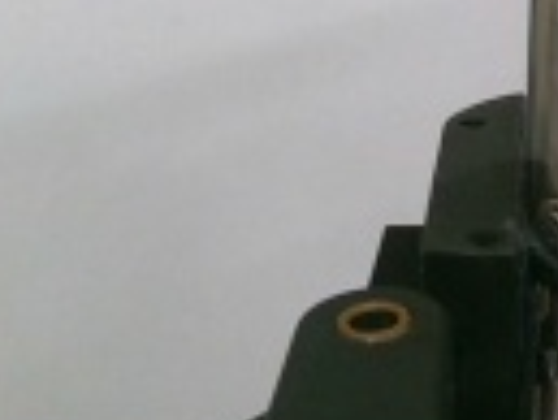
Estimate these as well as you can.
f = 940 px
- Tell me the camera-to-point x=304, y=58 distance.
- Approx. 32.7 cm.
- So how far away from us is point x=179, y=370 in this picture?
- Approx. 26.3 cm.
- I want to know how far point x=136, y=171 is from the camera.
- Approx. 29.5 cm.
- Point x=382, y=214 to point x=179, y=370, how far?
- Approx. 7.8 cm.
